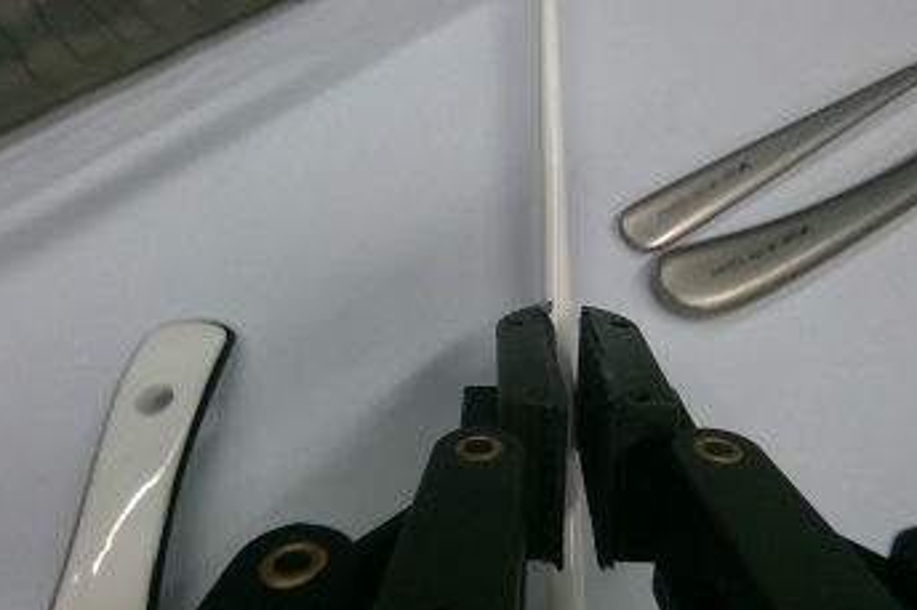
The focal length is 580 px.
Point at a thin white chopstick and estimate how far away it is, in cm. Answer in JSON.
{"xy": [553, 161], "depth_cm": 14.4}
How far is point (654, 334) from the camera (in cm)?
12.8
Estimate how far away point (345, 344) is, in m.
0.12
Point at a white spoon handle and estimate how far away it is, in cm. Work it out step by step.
Position in the image: (134, 467)
Opposite edges: (94, 469), (173, 493)
Size in the image = √((173 - 94)² + (493 - 469)²) = 83 px
Physical size ≈ 1.5 cm
Distance = focal length · physical size / size in the image = 580 · 1.5 / 83 = 10.5 cm
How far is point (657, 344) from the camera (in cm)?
12.7
